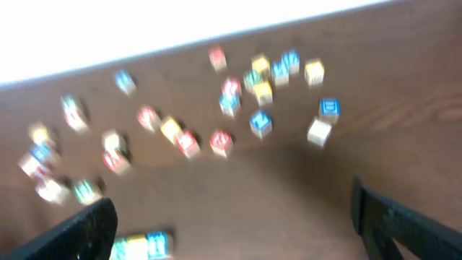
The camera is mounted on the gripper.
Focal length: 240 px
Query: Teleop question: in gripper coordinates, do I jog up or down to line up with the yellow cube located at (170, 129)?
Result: down
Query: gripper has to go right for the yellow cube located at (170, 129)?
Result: nope
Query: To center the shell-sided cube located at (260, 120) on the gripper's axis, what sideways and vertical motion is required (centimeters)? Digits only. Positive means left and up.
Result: (-6, -9)
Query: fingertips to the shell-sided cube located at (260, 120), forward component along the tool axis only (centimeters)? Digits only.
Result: 33
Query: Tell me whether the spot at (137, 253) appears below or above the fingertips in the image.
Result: below
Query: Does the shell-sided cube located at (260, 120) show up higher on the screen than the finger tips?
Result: yep
